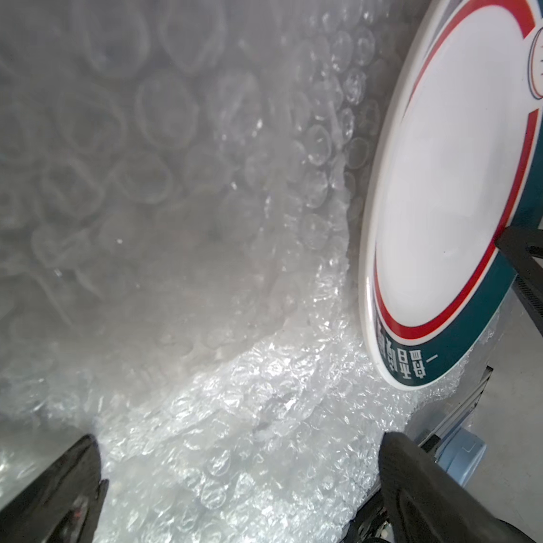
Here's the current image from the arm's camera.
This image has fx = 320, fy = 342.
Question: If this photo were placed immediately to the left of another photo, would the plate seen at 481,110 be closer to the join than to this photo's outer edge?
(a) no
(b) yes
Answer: b

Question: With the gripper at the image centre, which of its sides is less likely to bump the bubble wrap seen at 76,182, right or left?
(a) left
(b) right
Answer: b

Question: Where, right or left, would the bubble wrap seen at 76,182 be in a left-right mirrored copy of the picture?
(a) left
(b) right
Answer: b

